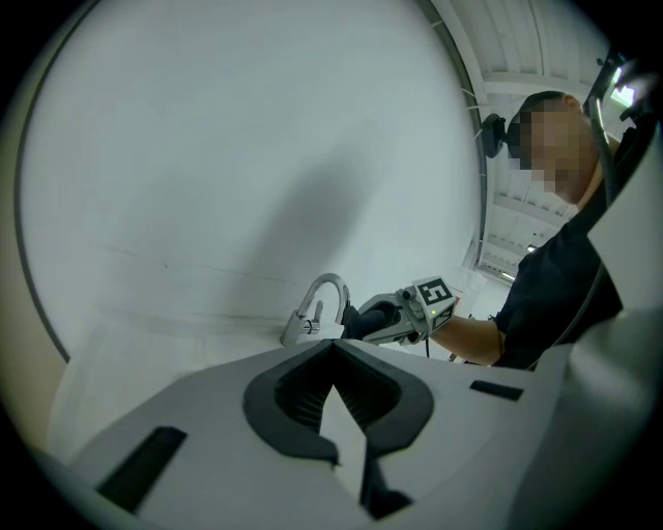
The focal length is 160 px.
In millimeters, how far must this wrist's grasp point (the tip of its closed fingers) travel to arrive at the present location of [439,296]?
235

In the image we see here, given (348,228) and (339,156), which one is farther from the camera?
(348,228)

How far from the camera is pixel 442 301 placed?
24.1 cm

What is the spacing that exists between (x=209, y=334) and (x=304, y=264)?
0.314 meters

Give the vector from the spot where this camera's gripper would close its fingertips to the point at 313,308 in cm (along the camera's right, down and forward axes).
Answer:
(-7.2, 10.3, 40.6)

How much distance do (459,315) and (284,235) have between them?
3.780 ft

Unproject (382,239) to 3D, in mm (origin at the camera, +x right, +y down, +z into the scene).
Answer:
(205, -95, 620)

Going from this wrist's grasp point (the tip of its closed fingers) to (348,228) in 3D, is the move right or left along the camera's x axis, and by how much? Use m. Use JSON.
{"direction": "right", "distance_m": 0.044}

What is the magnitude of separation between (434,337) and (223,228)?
0.543 m

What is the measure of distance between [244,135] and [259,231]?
21.3 cm

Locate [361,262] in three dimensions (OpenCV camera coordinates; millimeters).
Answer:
(108, -1, 588)

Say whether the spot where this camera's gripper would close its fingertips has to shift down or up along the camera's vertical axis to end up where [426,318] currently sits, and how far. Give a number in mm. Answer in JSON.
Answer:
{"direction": "down", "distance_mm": 47}

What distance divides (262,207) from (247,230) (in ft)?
0.203

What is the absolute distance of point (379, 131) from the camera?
0.422m

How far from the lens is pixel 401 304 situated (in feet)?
0.975

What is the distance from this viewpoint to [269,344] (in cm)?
39.9

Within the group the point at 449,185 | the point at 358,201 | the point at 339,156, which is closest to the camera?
the point at 339,156

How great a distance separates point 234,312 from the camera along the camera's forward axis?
0.363 meters

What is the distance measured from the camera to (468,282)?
85.9 centimetres

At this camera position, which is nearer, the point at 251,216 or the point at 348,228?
the point at 251,216

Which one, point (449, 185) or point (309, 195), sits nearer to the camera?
point (309, 195)

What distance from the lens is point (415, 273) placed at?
98.7cm

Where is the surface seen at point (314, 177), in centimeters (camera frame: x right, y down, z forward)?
(-4.5, -21.6, 36.9)

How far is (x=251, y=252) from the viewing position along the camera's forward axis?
345mm

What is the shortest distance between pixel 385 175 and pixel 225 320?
0.680 metres

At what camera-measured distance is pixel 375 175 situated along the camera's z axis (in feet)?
1.570

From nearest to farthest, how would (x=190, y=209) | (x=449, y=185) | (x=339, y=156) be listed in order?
(x=190, y=209)
(x=339, y=156)
(x=449, y=185)
